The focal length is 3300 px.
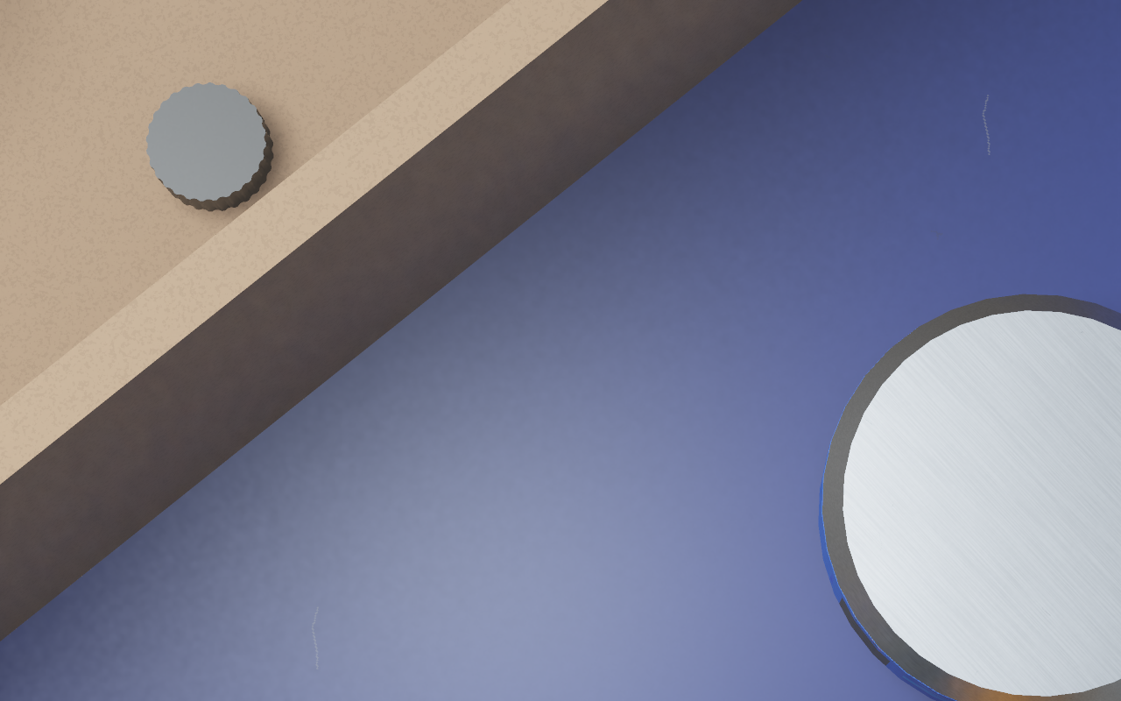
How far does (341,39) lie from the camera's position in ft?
2.325

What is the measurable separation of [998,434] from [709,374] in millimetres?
70

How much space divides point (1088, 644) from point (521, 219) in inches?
5.89

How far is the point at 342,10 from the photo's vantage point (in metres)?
0.710

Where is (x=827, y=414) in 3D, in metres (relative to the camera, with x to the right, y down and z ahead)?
(0.056, 0.014, 0.695)

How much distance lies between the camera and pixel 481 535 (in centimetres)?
69.5

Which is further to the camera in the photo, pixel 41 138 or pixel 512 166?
pixel 41 138

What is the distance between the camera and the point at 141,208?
70.6 cm

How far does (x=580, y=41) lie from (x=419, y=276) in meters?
0.093

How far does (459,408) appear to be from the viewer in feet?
2.294

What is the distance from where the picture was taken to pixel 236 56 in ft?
2.328

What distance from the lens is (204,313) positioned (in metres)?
0.583

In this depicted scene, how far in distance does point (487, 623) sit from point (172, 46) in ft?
0.464

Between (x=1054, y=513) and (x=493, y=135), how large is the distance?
13.8 cm

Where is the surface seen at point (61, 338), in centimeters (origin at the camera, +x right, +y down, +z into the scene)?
(-10.6, -0.3, 70.3)

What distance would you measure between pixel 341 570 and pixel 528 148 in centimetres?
10.7

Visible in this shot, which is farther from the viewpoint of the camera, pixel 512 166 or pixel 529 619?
pixel 529 619

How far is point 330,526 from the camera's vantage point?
0.697m

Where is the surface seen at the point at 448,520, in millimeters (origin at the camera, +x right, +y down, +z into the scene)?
(-24, 36, 696)

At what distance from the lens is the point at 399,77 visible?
0.707m
